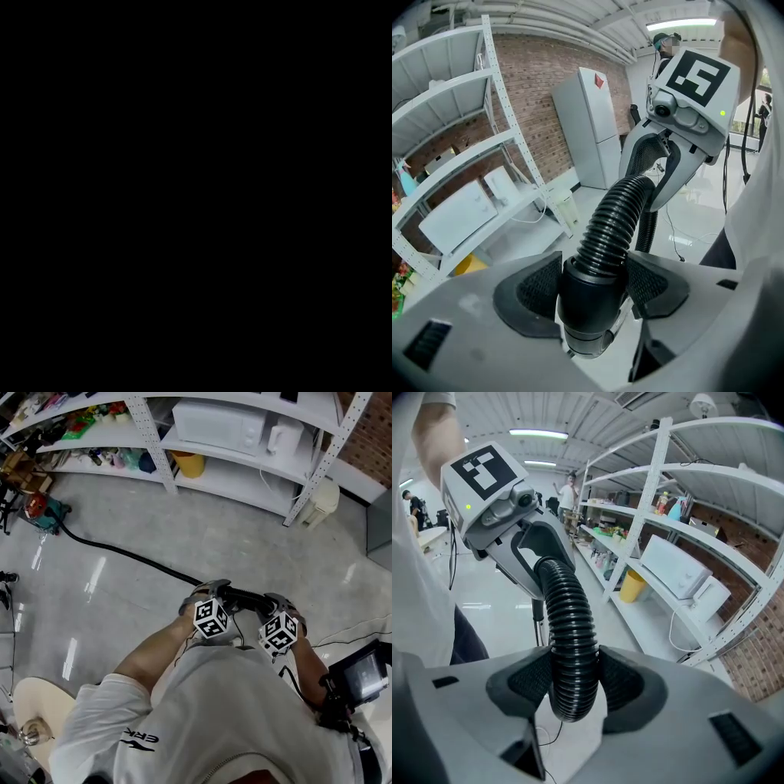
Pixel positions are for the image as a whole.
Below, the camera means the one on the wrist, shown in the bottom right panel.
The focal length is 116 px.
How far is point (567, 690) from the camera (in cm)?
8.8
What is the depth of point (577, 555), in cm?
230.7
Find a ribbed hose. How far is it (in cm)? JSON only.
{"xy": [572, 653], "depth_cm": 9.4}
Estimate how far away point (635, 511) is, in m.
0.819
